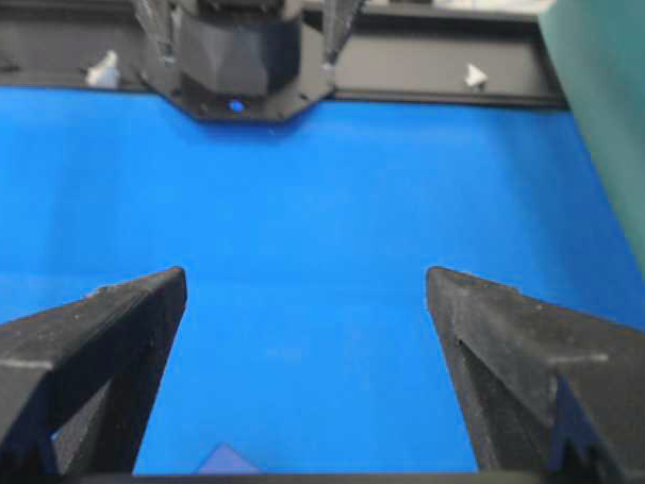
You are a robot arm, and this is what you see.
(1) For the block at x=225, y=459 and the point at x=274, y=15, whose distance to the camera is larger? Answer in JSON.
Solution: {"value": "point at x=274, y=15"}
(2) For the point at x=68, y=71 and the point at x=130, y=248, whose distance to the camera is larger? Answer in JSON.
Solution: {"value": "point at x=68, y=71"}
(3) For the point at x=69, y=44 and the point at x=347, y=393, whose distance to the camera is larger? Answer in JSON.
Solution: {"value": "point at x=69, y=44"}
